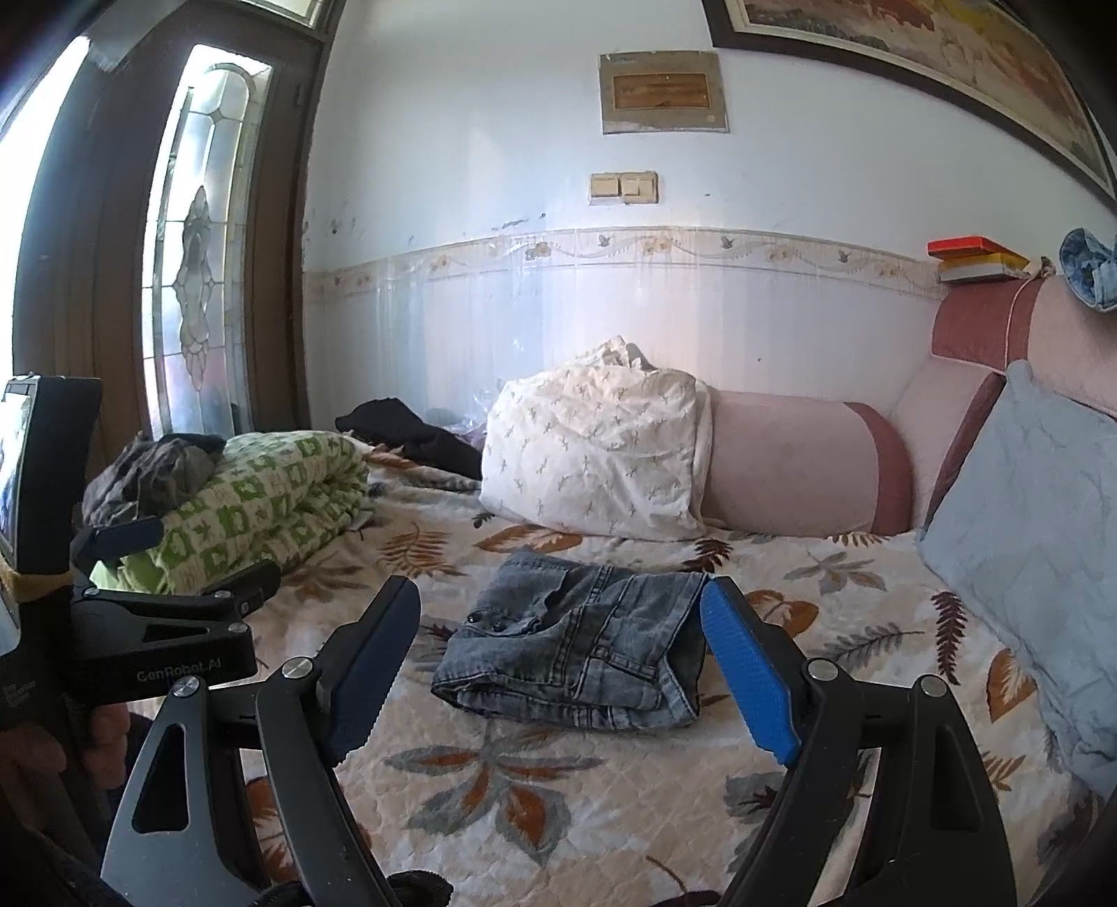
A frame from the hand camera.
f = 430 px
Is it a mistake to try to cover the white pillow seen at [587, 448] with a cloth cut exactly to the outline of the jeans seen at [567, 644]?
yes

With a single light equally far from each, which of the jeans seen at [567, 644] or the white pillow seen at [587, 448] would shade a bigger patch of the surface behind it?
the white pillow

